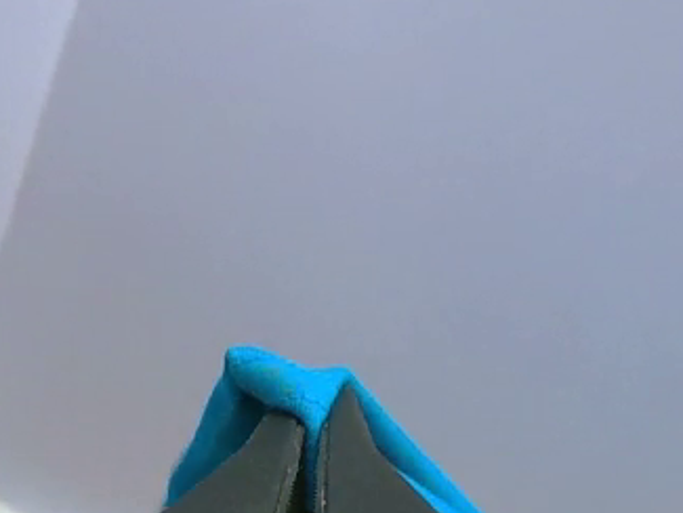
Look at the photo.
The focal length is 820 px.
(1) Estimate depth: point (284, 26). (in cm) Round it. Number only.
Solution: 59
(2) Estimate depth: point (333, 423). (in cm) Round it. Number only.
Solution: 12
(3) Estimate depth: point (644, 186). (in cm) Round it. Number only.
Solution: 58
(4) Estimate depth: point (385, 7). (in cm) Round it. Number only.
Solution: 57
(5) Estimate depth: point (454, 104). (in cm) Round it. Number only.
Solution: 59
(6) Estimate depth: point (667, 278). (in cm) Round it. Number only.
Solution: 60
